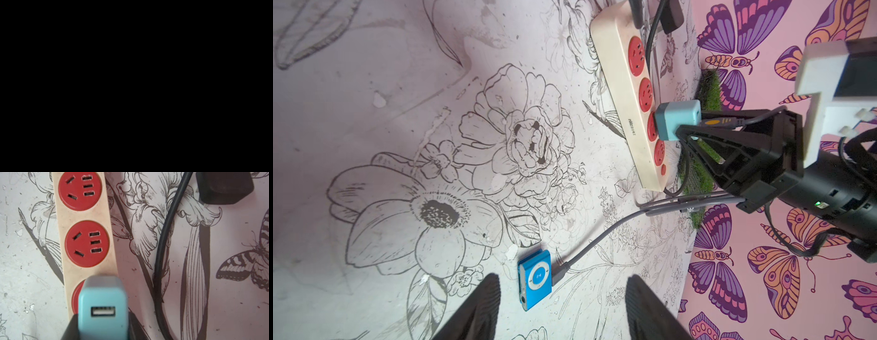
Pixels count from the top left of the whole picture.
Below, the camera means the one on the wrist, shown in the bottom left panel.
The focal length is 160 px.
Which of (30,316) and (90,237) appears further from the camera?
(30,316)

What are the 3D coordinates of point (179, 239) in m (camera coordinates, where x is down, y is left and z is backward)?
(-0.017, -0.044, -0.172)

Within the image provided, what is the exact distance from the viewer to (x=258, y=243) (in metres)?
0.188

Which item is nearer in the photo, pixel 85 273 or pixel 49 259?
pixel 85 273

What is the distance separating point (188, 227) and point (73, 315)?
0.136 metres

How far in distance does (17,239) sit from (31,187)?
0.053m

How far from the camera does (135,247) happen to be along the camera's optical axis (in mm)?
164

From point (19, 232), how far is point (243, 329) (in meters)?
0.242

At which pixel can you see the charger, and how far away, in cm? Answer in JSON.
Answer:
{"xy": [102, 303], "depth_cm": 8.1}

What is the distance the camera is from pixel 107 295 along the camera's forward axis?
0.082m

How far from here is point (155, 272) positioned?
0.541 ft

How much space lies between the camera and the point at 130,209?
0.527 ft

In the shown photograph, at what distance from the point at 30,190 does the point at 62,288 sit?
0.331 feet

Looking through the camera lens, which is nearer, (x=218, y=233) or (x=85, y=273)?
(x=85, y=273)

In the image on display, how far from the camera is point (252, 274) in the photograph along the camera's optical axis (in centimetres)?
18.9

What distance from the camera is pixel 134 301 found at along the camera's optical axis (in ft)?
0.545

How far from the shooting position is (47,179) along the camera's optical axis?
14.3 centimetres

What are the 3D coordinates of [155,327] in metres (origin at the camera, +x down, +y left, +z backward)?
(0.064, -0.018, -0.172)
